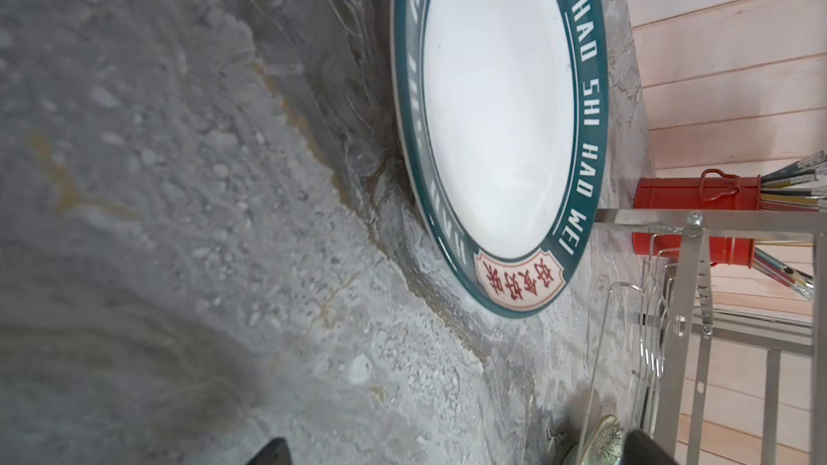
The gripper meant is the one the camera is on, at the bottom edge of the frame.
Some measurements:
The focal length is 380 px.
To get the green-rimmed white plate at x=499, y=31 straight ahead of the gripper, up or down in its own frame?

up

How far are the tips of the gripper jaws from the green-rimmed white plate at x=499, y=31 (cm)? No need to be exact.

18

